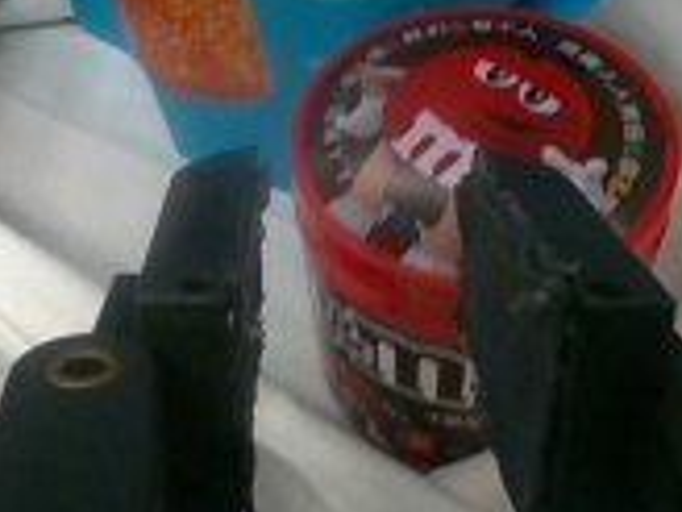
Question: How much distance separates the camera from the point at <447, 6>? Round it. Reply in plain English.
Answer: It's 17 cm away.

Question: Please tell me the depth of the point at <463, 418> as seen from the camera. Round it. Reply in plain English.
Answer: Roughly 17 cm from the viewpoint.

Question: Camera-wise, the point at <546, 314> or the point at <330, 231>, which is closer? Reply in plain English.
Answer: The point at <546, 314> is closer.

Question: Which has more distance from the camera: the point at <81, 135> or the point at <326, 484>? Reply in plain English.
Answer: It would be the point at <81, 135>.

